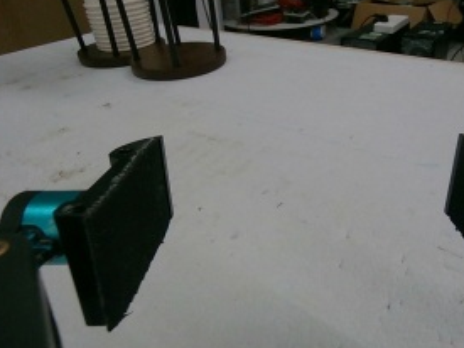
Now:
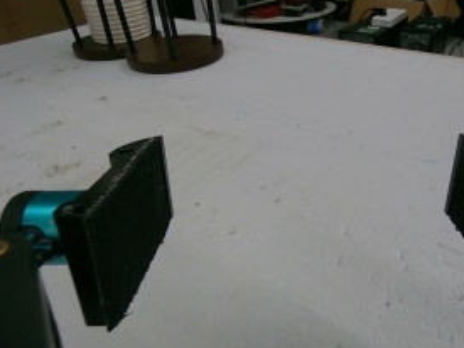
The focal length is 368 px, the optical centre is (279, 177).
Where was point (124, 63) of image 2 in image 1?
[128, 70]
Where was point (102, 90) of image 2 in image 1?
[106, 97]
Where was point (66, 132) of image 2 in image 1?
[71, 138]
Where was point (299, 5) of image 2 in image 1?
[301, 12]
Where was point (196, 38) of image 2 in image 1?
[199, 45]
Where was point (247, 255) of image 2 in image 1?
[249, 259]
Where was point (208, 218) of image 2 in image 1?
[210, 222]
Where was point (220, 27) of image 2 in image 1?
[223, 34]
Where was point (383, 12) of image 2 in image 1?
[385, 19]
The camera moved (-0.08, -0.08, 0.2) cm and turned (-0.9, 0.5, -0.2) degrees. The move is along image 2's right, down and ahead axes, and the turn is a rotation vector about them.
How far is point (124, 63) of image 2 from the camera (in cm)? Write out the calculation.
In image 1: (128, 70)
Lens distortion: small
With the camera's turn undone = (128, 70) rotated by (0.9, -0.5, 0.2) degrees = (124, 63)
Disparity in x = 124 - 124 = 0 px, too small to triangulate
Depth ≈ 40.8 cm
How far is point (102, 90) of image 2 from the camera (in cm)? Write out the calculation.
In image 1: (106, 97)
Lens distortion: small
With the camera's turn undone = (106, 97) rotated by (0.9, -0.5, 0.2) degrees = (102, 90)
Disparity in x = 102 - 102 = 0 px, too small to triangulate
Depth ≈ 34.7 cm
